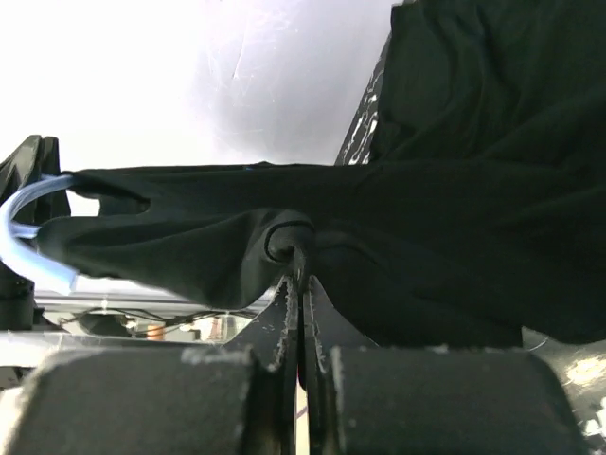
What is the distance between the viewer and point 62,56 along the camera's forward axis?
52.8 centimetres

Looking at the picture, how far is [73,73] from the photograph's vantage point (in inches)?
21.38

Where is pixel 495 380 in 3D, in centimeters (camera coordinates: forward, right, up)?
(3.2, 1.6, -1.3)

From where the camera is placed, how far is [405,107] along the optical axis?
508 mm

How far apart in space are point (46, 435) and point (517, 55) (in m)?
0.437

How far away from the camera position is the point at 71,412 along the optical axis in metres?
0.031

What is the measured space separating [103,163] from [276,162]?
0.301 m

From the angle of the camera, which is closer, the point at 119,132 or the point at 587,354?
the point at 587,354

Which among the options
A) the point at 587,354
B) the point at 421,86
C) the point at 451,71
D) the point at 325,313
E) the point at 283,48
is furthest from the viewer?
the point at 283,48

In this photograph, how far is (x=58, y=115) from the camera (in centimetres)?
57.2

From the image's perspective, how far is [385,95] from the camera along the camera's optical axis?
56.3 centimetres

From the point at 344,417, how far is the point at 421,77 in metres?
0.527

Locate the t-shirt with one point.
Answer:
[454, 190]

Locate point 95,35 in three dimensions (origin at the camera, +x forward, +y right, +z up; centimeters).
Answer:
(52.1, -30.1, 27.9)

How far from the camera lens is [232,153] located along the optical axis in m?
0.678

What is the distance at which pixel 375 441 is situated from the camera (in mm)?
29

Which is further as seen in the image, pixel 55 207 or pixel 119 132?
pixel 119 132

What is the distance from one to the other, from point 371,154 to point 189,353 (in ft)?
1.828
